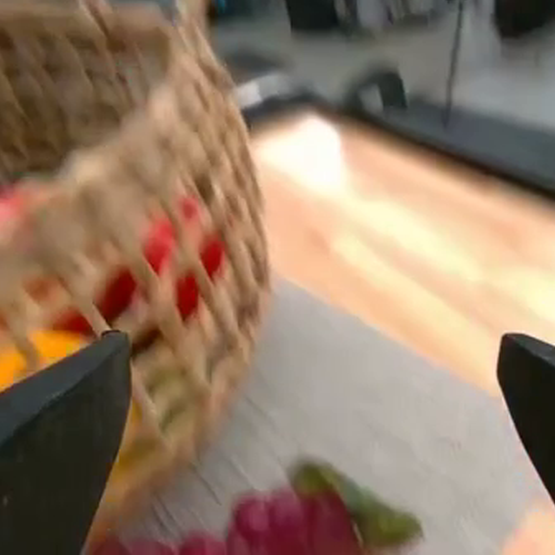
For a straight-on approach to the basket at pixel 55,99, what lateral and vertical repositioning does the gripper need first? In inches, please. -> left: 6.4; up: 1.3
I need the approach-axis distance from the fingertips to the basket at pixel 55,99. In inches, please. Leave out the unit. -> 11.1
